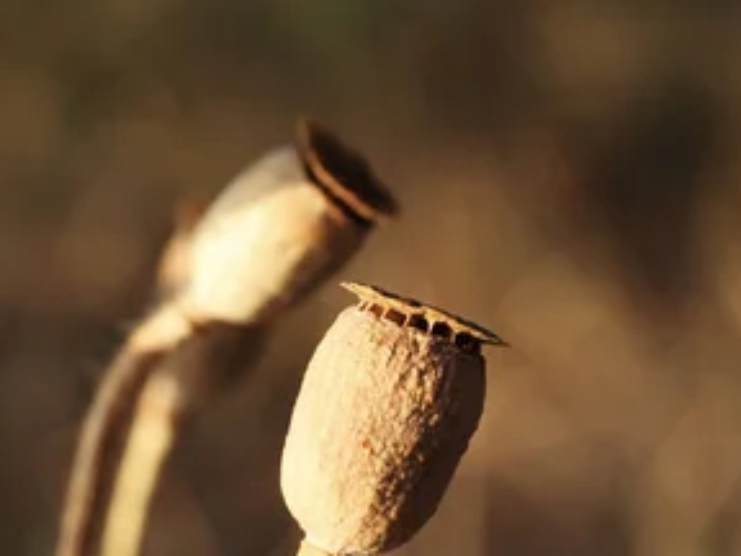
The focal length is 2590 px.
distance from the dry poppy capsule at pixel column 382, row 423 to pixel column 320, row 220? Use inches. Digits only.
1.2
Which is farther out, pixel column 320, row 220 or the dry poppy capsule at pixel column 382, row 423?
pixel column 320, row 220
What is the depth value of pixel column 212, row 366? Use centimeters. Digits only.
21.5
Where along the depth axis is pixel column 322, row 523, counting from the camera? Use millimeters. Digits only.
169
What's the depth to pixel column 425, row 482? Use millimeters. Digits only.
168
